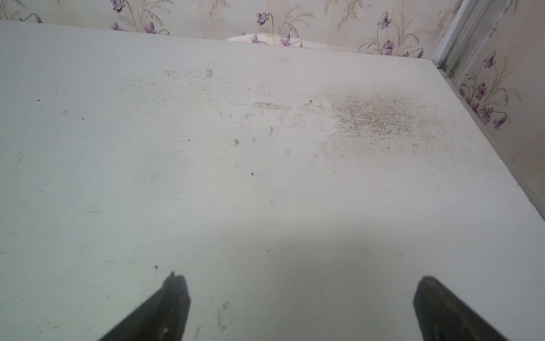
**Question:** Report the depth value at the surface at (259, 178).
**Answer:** ~0.226 meters.

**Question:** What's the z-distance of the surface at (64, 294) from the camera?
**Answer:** ~0.175 meters.

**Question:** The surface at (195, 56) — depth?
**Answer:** ~0.355 meters.

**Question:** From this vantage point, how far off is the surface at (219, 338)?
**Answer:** ~0.158 meters.

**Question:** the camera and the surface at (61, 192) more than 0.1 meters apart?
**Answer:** Yes.

